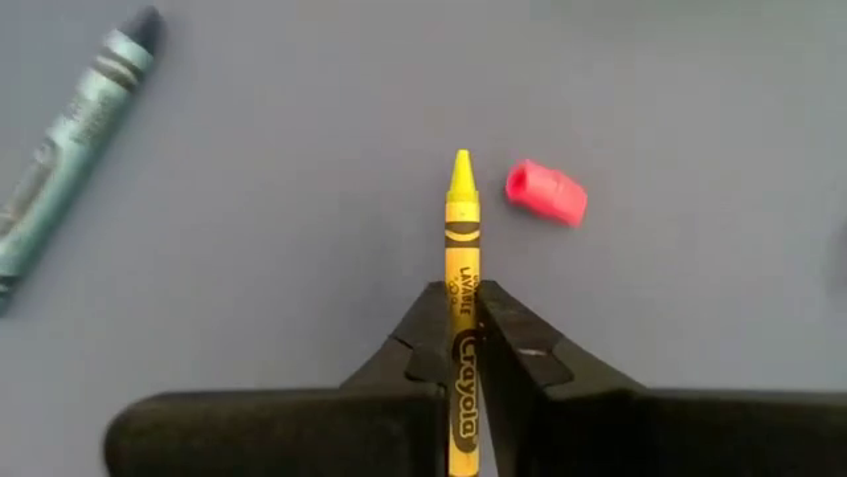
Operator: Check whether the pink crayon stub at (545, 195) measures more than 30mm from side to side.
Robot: No.
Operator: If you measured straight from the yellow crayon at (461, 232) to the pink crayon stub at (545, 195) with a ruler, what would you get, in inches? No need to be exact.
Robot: Somewhere around 1in.
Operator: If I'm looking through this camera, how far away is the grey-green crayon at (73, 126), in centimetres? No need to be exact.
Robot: Maybe 11cm.
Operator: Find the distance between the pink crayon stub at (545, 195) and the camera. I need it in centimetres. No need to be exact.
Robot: 12cm or so.
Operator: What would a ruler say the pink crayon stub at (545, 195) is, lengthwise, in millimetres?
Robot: around 25mm
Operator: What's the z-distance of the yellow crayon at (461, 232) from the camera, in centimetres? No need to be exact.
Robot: Roughly 10cm from the viewpoint.
